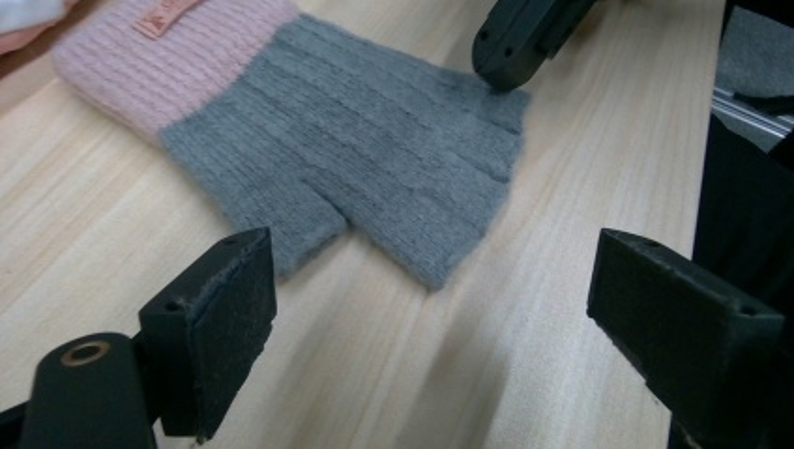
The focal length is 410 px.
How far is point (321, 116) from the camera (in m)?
0.154
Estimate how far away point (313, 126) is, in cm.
15.3
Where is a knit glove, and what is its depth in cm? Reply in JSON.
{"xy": [328, 135], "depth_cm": 15.2}
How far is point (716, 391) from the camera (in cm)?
6.3
